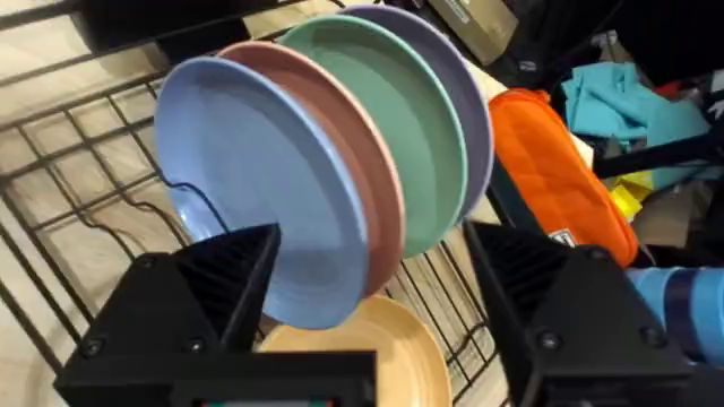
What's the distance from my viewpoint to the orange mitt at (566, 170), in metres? 0.411 metres
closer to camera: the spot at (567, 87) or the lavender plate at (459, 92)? The lavender plate at (459, 92)
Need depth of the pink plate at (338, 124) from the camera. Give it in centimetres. 23.4 centimetres
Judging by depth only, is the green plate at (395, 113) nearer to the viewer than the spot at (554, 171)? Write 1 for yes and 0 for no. 1
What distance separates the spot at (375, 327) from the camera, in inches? 13.2 inches
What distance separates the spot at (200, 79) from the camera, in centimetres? 21.9 centimetres
